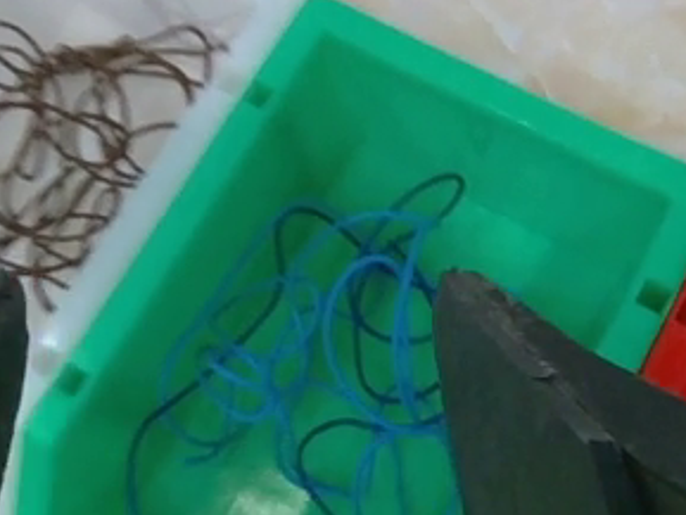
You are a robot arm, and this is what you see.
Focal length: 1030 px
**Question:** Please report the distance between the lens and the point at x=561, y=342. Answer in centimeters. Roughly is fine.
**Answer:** Around 12 centimeters

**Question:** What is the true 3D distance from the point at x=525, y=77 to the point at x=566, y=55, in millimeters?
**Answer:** Around 16 millimeters

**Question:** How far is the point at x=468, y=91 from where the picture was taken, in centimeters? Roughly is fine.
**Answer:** Around 27 centimeters

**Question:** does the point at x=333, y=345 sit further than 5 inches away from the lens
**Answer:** Yep

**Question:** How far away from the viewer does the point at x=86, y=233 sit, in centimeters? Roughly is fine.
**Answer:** Around 34 centimeters

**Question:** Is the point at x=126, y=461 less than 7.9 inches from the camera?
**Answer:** Nope

